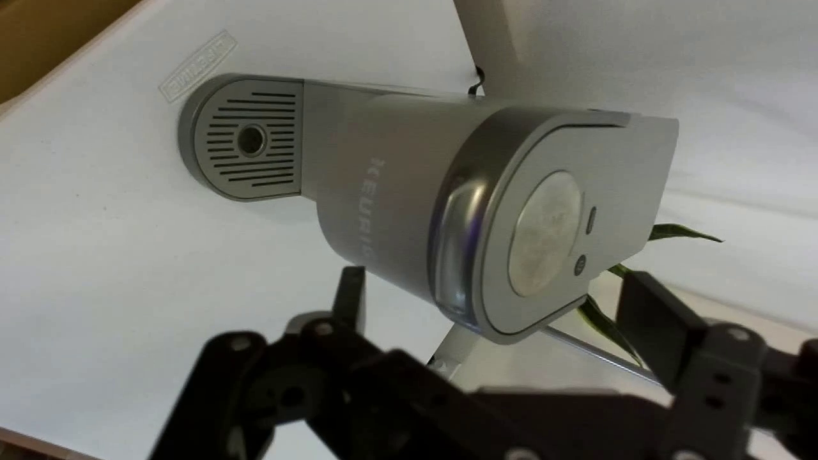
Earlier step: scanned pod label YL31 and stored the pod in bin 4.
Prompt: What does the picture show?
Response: A gray Keurig coffee maker stands on a white surface, with black gripper parts in the foreground and green leaves behind it.

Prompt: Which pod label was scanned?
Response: Label YL31

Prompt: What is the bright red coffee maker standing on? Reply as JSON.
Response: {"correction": "the coffee maker is gray, not bright red", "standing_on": "a white surface"}

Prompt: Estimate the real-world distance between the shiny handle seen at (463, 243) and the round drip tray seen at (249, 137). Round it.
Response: 0.30 metres

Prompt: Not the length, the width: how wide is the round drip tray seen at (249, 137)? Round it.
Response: 0.11 metres

